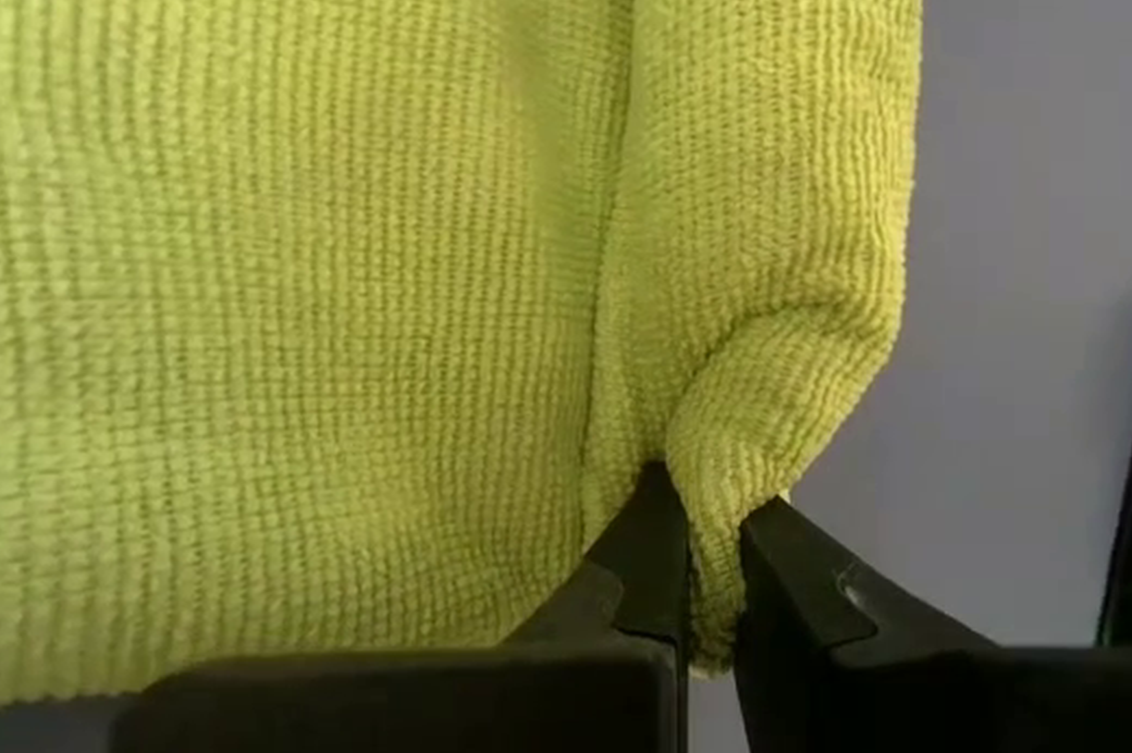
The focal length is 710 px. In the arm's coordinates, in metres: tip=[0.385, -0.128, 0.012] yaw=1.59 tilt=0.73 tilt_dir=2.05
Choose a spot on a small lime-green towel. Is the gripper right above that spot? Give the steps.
Small lime-green towel: at (410, 251)
Going straight down, the gripper lands at: (631, 491)
Offset right in the image ≈ -0.039 m
Offset up in the image ≈ 0.039 m
Image right, in the arm's axes = (cos(yaw), sin(yaw)) = (cos(1.59), sin(1.59)) = (-0.019, 1.000)
Image up, in the arm's axes = (-sin(yaw), cos(yaw)) = (-1.000, -0.019)
Move = offset right × image right + offset up × image up = -0.039 × (-0.019, 1.000) + 0.039 × (-1.000, -0.019) = (-0.038, -0.040) m
Goal = tip + move = (0.385, -0.128) + (-0.038, -0.040) = (0.347, -0.168) m
Length of the move = √((-0.038)² + (-0.040)²) = 0.055 m
Lined up (within 0.02 m)? 0.055 ≥ 0.02, so no
